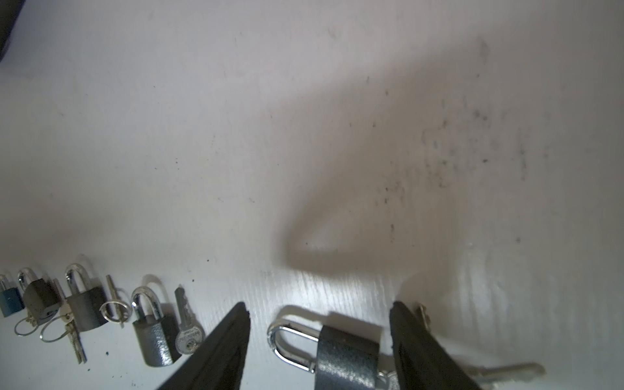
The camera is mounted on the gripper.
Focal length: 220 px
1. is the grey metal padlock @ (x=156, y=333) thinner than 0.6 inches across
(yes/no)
No
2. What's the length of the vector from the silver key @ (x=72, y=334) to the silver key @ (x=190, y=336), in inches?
6.0
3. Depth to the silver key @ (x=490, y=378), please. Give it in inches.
3.5
